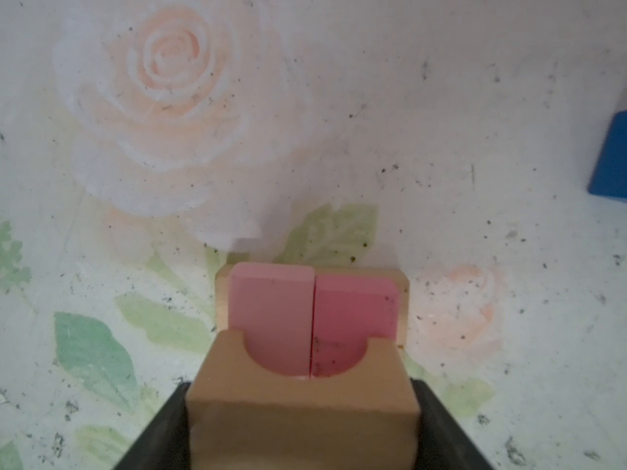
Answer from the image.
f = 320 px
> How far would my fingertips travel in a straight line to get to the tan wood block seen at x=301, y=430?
0.8 inches
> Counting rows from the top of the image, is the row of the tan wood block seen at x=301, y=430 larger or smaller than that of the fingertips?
larger
